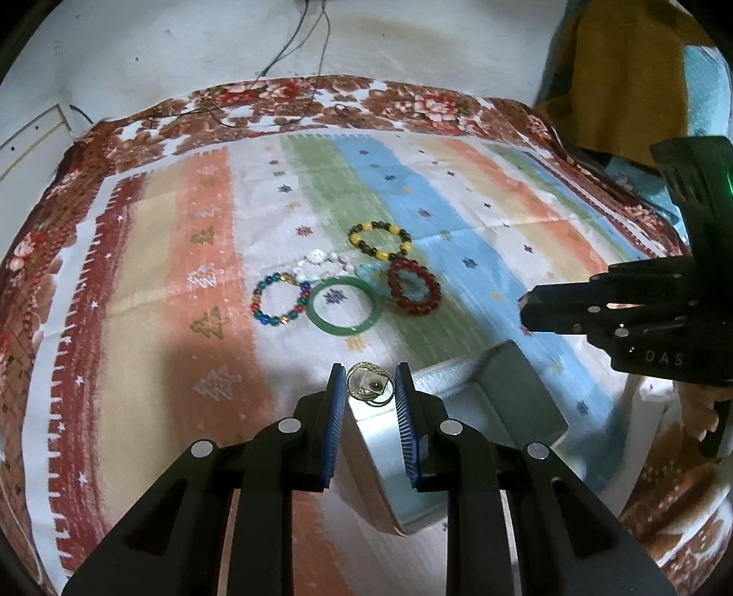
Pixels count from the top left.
what is distance of the spot at column 489, row 185 to the camera
Measure in centimeters.
55.7 cm

Give me the range from the camera to the grey metal box seen at column 514, row 396. Measure in centimeters.
20.9 cm

What's the camera's distance to the spot at column 230, row 271? Measure in centimeters.
30.4 cm

Work out whether the spot at column 366, row 357 or the spot at column 374, row 183 is the more distant one.
the spot at column 374, row 183

From where this photo was taken, how far away is the spot at column 517, row 268? Measure in centimeters.
38.4 cm

What is the direct line distance between the grey metal box seen at column 514, row 396 and the spot at column 489, row 185? Measure in centimeters.
50.1 cm

